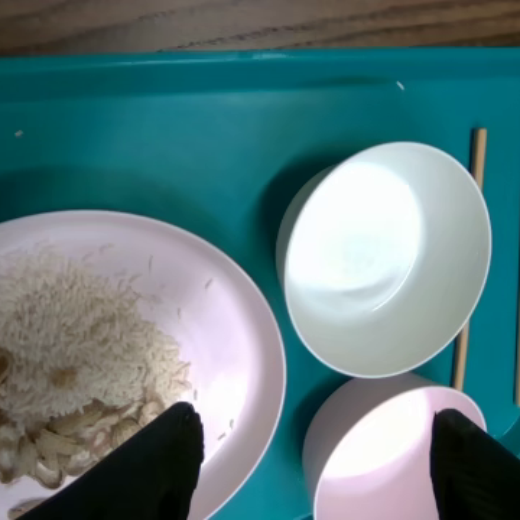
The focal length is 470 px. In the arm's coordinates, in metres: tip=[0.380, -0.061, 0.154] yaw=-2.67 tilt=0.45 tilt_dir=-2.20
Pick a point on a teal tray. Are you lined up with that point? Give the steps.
Teal tray: at (182, 139)
Going straight down, the gripper lands at: (193, 257)
Error right in the image: about 0.000 m
Error up in the image: about 0.055 m
Image right, in the arm's axes = (cos(yaw), sin(yaw)) = (cos(-2.67), sin(-2.67)) = (-0.891, -0.454)
Image up, in the arm's axes = (-sin(yaw), cos(yaw)) = (0.454, -0.891)
Move = error right * image right + error up * image up = 0.000 * (-0.891, -0.454) + 0.055 * (0.454, -0.891) = (0.025, -0.049) m
Goal = tip + move = (0.380, -0.061) + (0.025, -0.049) = (0.405, -0.110) m
Length of the move = sqrt(0.025^2 + (-0.049)^2) = 0.055 m
Lined up (within 0.02 m)? 0.055 >= 0.02, so no
